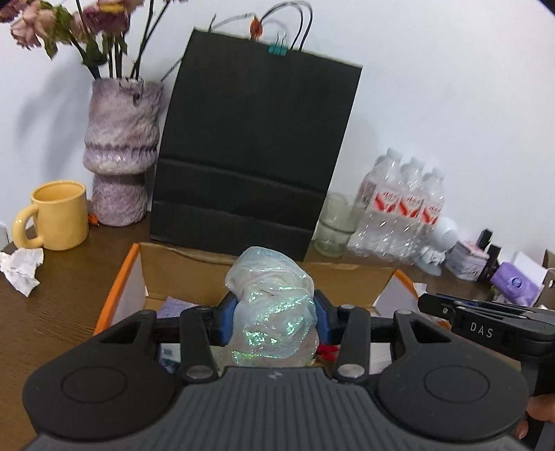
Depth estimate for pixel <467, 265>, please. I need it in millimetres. Roughly 531 millimetres.
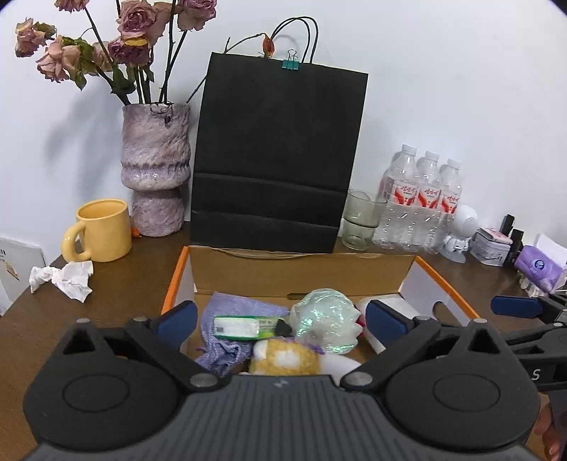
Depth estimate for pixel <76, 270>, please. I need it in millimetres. Roughly 294 millimetres.
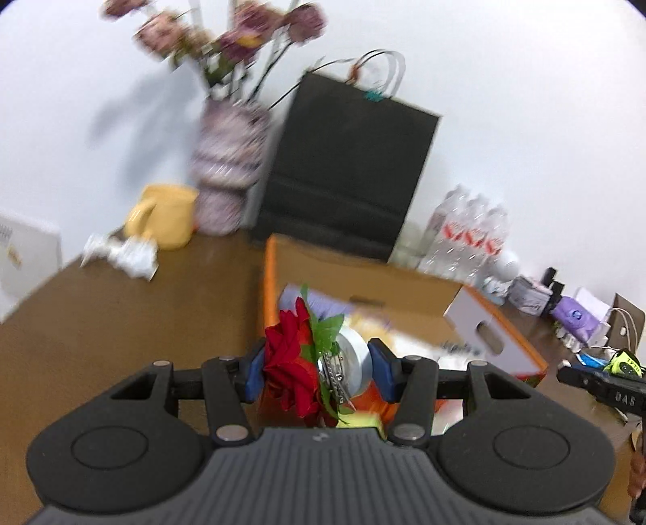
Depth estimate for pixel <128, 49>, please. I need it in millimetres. Roughly 437 millimetres.
